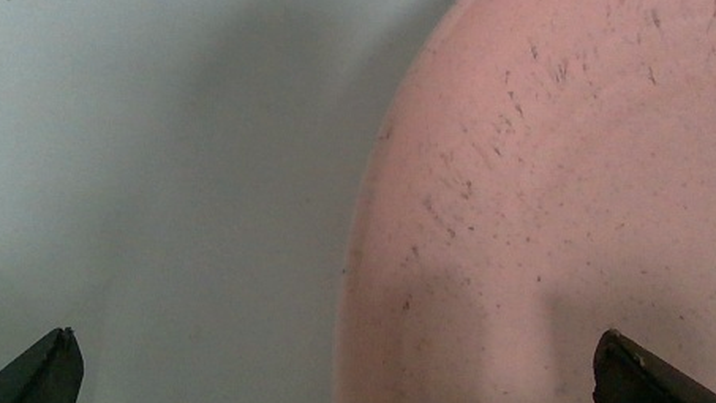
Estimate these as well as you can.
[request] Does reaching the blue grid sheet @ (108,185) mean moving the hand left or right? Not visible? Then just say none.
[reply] none
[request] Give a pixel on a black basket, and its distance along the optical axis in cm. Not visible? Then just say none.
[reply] none
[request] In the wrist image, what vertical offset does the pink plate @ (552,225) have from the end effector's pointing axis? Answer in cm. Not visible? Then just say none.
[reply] up: 0.2 cm
